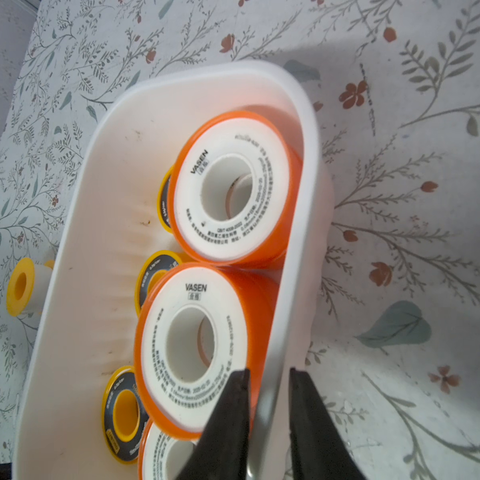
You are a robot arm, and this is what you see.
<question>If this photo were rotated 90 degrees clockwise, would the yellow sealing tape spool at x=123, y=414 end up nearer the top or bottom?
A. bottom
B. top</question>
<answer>B. top</answer>
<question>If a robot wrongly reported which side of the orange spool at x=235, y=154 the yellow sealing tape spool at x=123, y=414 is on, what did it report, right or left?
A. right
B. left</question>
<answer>A. right</answer>
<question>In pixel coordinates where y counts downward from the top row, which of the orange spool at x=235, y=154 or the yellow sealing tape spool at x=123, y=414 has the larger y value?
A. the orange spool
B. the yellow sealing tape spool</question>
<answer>B. the yellow sealing tape spool</answer>
